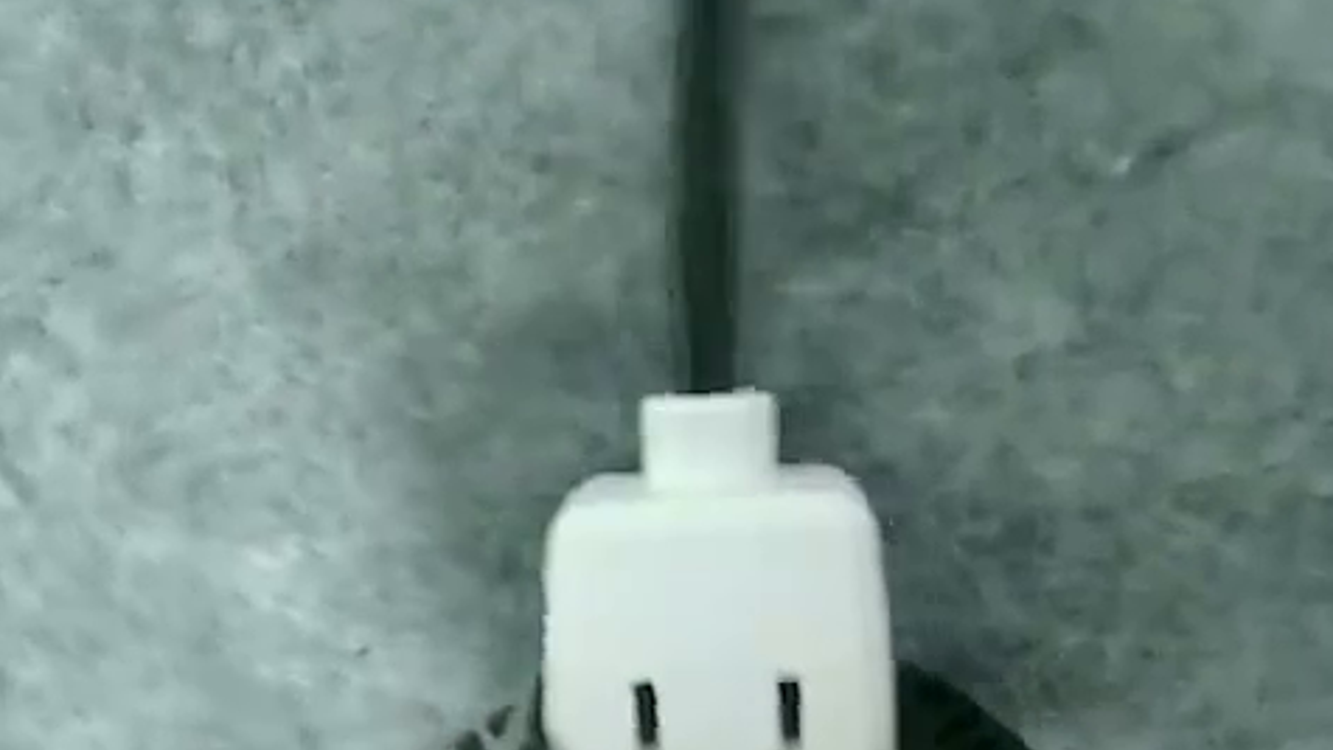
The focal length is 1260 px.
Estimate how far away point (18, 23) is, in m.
0.114
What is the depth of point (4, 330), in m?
0.120
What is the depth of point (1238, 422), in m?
0.117
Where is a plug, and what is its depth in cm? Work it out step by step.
Pixel: (719, 700)
Endpoints: (546, 724), (894, 713)
Apparent span = √((894 - 546)² + (724 - 713)²) = 348 px
Actual span ≈ 3.0 cm
Distance from the camera = focal length · actual span / apparent span = 1260 · 3.0 / 348 = 10.9 cm
